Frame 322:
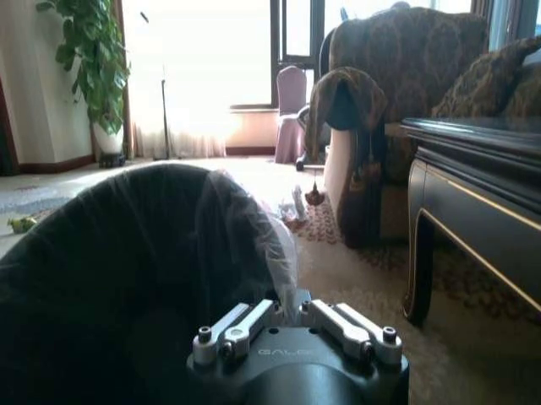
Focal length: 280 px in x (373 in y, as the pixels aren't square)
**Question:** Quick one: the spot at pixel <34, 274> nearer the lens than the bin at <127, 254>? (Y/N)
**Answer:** Y

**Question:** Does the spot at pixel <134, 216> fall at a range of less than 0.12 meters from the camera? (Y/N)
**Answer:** N

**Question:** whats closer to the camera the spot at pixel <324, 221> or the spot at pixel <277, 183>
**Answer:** The spot at pixel <324, 221>

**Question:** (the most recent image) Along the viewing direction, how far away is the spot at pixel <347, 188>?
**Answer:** 1.34 meters

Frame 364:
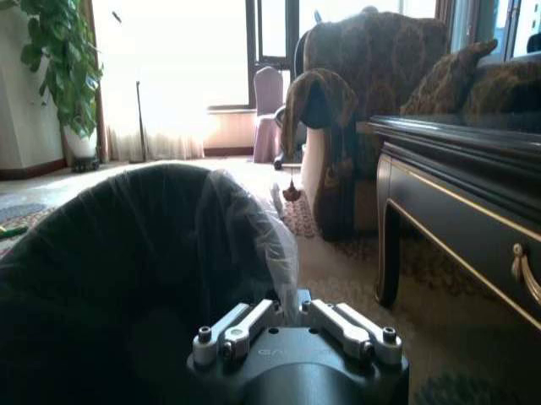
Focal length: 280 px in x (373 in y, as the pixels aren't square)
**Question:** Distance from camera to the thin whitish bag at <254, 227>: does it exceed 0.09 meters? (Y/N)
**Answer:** Y

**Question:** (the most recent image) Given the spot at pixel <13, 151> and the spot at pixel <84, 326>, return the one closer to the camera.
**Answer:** The spot at pixel <84, 326>

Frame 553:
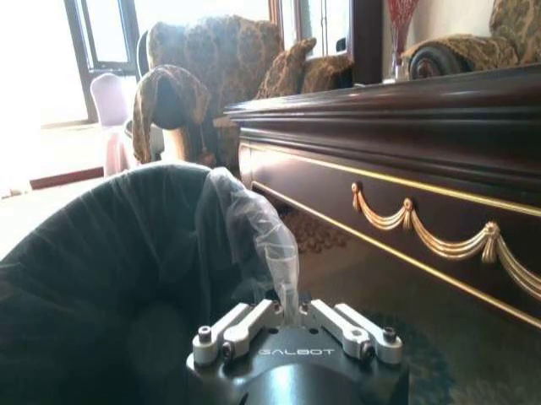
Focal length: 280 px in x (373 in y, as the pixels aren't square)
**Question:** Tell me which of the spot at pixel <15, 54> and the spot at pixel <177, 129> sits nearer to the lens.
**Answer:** The spot at pixel <177, 129>

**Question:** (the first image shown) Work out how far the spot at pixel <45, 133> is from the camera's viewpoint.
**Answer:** 3.04 meters

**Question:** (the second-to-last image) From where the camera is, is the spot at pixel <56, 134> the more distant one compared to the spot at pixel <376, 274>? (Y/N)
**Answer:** Y

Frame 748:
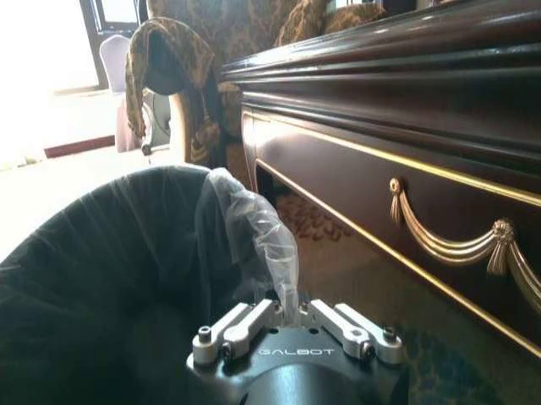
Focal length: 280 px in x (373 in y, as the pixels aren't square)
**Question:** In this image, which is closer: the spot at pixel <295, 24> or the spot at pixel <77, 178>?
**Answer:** The spot at pixel <295, 24>

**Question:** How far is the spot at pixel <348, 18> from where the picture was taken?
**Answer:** 1.33 meters

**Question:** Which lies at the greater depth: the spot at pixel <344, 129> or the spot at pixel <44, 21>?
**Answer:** The spot at pixel <44, 21>

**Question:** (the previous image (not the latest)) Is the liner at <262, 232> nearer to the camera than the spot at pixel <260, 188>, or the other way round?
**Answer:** The liner at <262, 232>

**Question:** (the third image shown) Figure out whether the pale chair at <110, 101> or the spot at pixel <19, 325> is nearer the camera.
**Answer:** The spot at pixel <19, 325>

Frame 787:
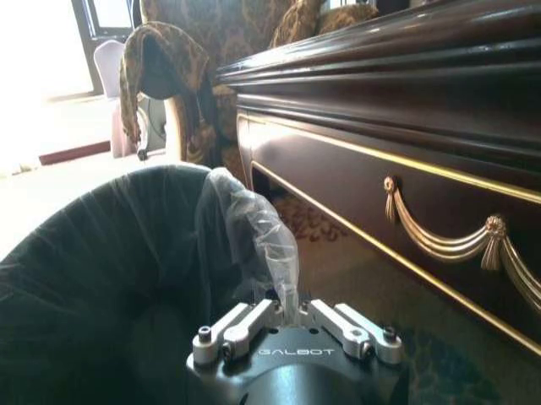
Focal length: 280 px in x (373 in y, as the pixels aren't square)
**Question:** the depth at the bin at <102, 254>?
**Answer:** 0.22 meters

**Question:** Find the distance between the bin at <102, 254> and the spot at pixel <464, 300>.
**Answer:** 0.33 meters

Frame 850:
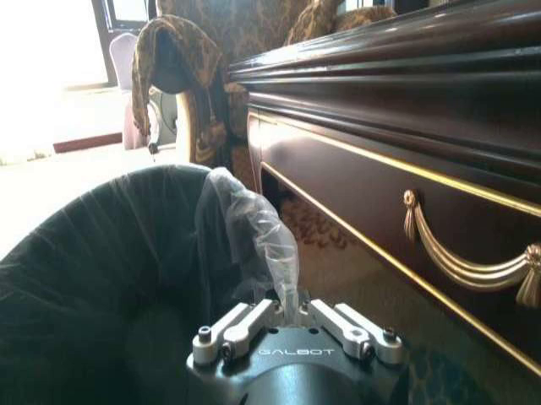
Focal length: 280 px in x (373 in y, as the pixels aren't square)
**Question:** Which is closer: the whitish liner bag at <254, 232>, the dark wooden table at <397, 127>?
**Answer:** The whitish liner bag

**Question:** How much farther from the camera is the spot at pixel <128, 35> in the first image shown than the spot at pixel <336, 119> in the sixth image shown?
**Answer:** 3.25 meters

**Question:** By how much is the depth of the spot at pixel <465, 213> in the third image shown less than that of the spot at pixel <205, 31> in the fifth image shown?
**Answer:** 1.27 meters

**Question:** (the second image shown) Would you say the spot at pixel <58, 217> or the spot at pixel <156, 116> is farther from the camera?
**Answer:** The spot at pixel <156, 116>

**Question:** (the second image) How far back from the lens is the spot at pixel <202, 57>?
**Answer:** 3.81 meters

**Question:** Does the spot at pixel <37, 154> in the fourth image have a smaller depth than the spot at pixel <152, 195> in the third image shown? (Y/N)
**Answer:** N

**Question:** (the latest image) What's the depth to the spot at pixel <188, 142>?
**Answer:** 1.18 meters

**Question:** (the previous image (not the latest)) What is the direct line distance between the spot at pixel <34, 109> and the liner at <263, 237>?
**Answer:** 3.80 meters

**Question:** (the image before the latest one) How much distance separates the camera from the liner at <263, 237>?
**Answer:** 0.21 meters

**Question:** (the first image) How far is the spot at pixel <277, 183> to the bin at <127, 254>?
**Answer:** 2.30 meters

